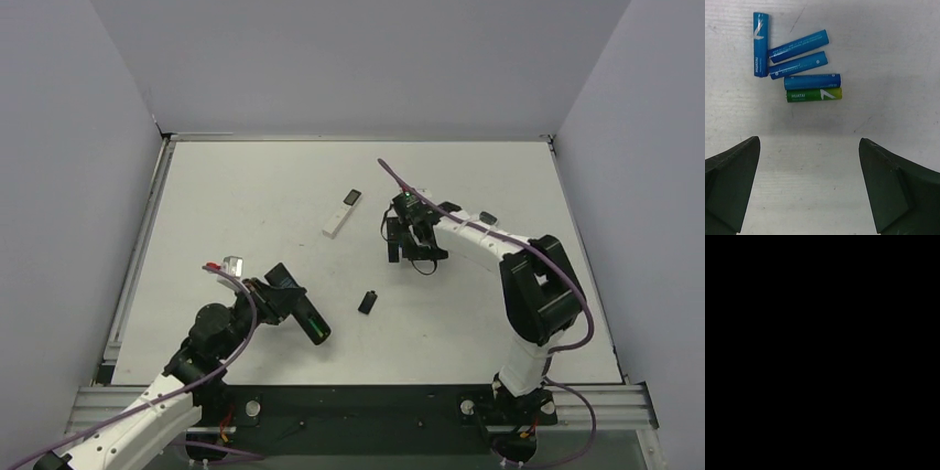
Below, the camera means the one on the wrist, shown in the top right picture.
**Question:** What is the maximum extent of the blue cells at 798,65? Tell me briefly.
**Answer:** It measures roughly 0.043 meters.

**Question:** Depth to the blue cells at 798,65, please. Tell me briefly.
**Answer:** The camera is 0.138 meters from the blue cells at 798,65.

